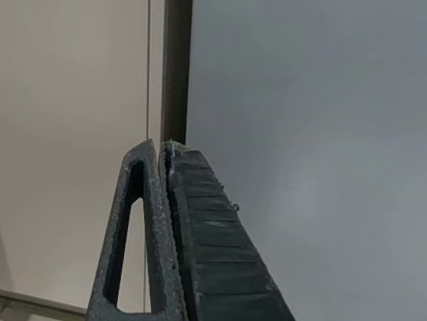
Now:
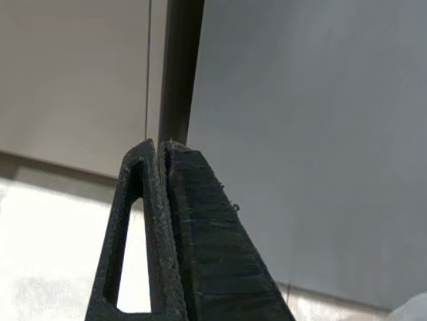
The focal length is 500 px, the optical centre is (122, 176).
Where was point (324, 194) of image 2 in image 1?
[301, 310]
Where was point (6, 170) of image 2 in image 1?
[18, 317]
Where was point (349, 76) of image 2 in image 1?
[299, 198]
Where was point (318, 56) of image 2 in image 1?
[273, 183]
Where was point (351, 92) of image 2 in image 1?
[303, 211]
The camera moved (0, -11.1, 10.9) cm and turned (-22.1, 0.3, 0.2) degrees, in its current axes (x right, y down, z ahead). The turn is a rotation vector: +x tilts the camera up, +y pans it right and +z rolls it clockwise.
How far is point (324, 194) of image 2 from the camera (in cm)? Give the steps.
In image 1: (301, 310)
Lens distortion: small
With the camera's turn undone = (301, 310) rotated by (22.1, -0.3, -0.2) degrees = (293, 113)
Parallax in y = 113 - 194 = -81 px
Pixels from centre = 113 - 176 = -63 px
Depth = (focal length × move down - pixels from centre × move ahead) / parallax = (500 × (-11.1) - (-63) × 10.9) / (-81) = (-5550 - (-686.7)) / (-81) = -4863.3 / (-81) = 60.0 cm
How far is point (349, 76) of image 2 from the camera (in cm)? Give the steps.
In image 1: (299, 198)
Lens distortion: small
With the camera's turn undone = (299, 198) rotated by (22.1, -0.3, -0.2) degrees = (306, -2)
Parallax in y = -2 - 76 = -78 px
Pixels from centre = -2 - 176 = -178 px
Depth = (focal length × move down - pixels from centre × move ahead) / parallax = (500 × (-11.1) - (-178) × 10.9) / (-78) = (-5550 - (-1940.2)) / (-78) = -3609.8 / (-78) = 46.3 cm
